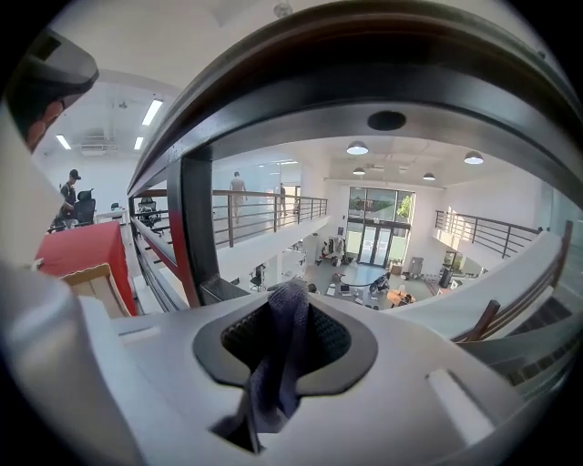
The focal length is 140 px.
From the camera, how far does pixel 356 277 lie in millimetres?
5898

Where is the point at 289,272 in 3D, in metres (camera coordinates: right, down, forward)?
(-0.004, 1.375, 4.146)

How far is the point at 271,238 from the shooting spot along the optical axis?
9.429ft

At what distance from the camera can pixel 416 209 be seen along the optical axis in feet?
17.441

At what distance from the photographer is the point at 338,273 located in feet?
19.630

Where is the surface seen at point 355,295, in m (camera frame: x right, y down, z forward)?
(2.041, 2.073, 3.767)

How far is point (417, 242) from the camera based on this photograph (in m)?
5.499

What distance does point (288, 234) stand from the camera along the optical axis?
3368mm

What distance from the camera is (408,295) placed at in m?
3.350

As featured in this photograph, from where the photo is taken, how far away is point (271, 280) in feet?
10.914

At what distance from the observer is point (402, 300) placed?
3.196 metres

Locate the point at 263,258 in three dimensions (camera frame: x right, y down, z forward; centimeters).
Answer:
(-48.4, 58.3, 255.0)
